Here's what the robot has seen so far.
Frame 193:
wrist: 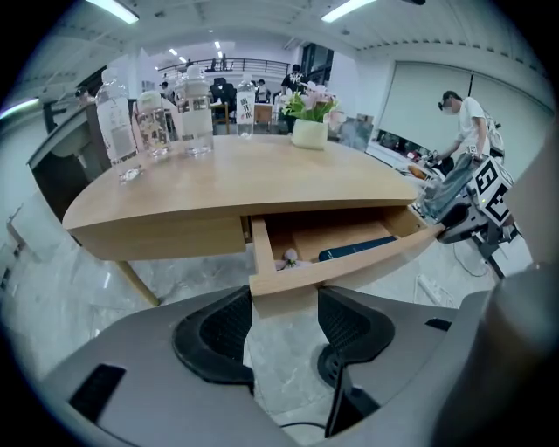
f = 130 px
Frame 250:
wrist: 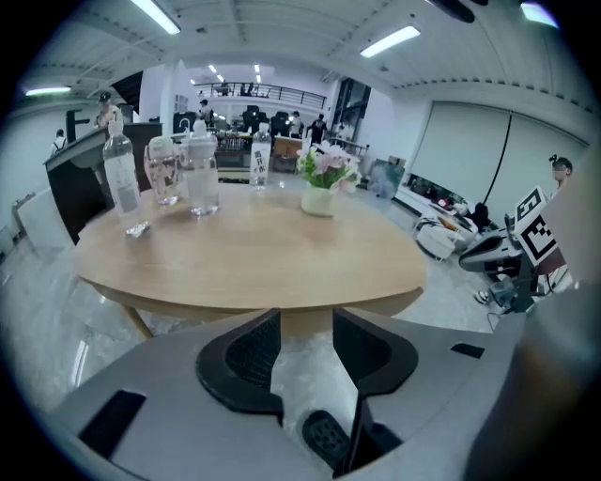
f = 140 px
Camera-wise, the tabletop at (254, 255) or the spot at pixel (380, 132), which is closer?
The tabletop at (254, 255)
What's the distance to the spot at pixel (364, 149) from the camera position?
About 358.2 centimeters
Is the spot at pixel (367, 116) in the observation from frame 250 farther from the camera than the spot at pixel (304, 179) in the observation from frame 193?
Yes
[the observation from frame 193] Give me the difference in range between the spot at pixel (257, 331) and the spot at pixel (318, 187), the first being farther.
About 19.6 centimeters
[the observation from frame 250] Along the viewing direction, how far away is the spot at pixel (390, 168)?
About 256.2 centimeters
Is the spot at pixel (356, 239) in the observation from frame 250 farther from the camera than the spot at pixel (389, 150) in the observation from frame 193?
No
